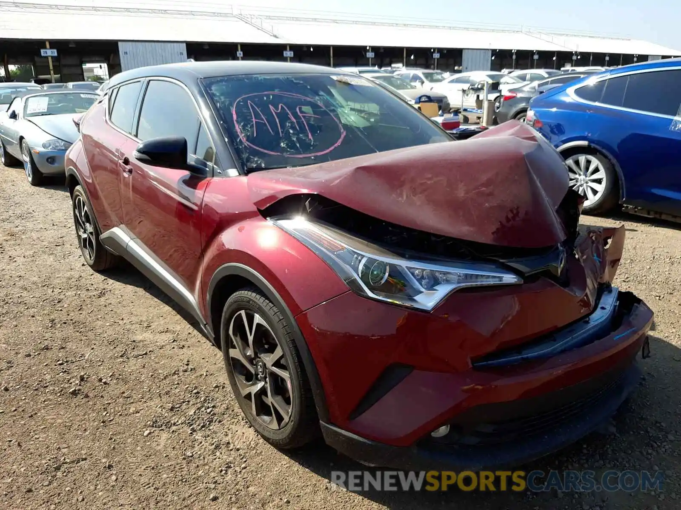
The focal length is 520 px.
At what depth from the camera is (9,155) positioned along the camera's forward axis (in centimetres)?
973

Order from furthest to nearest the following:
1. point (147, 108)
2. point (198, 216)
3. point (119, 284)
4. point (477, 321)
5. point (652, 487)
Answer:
1. point (119, 284)
2. point (147, 108)
3. point (198, 216)
4. point (652, 487)
5. point (477, 321)

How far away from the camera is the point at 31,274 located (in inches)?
180

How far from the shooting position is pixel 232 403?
2754mm

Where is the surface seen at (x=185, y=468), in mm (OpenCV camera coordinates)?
(-694, 957, 2330)

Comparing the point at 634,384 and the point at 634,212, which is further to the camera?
the point at 634,212

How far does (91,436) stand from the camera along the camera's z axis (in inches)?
99.9

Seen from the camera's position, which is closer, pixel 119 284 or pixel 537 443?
pixel 537 443

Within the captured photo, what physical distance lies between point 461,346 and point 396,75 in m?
21.5

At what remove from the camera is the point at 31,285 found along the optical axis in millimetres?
4332

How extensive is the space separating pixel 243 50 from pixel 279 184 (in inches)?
1524

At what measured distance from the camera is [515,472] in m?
2.21

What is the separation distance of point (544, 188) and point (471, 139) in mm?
545

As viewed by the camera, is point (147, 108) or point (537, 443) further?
point (147, 108)

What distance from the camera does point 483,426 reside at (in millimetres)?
1858

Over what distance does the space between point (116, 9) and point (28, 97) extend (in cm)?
3643

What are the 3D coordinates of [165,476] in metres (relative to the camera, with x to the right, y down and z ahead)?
(-0.77, 0.97, 2.28)

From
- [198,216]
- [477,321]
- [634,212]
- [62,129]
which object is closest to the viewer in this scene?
[477,321]

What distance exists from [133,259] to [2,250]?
2.61 metres

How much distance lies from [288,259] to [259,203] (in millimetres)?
350

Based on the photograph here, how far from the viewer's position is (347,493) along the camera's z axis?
217 centimetres

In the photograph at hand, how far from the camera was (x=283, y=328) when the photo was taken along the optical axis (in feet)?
6.68

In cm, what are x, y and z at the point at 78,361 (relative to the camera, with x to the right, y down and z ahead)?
(-161, 65, 318)
